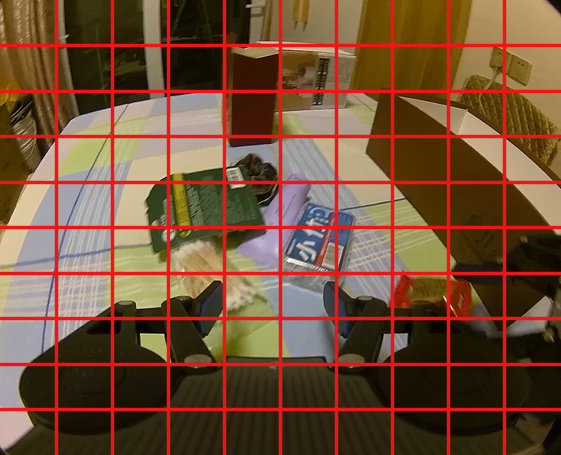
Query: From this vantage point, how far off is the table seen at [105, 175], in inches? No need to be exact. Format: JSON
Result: {"answer_in": 13}
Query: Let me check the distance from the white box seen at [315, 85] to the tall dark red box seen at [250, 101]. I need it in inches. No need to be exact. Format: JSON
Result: {"answer_in": 9}
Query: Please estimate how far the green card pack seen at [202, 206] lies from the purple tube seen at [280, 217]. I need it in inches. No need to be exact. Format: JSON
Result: {"answer_in": 3}
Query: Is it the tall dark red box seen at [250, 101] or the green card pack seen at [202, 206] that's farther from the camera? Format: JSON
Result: {"answer": "tall dark red box"}
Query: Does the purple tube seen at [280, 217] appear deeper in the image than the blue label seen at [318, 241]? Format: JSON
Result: {"answer": true}
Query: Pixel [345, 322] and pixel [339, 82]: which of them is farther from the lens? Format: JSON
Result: {"answer": "pixel [339, 82]"}
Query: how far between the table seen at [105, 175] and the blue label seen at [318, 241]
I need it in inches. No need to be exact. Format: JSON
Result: {"answer_in": 12}
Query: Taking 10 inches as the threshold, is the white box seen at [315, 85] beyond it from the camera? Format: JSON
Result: {"answer": true}
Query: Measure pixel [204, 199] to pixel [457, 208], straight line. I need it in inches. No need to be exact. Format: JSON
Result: {"answer_in": 11}
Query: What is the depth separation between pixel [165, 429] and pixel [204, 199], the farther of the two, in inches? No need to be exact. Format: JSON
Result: {"answer_in": 9}
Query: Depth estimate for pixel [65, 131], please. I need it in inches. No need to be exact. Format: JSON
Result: {"answer_in": 17}
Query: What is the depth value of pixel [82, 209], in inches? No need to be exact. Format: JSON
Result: {"answer_in": 11}
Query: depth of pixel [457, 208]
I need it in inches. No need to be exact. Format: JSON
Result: {"answer_in": 10}
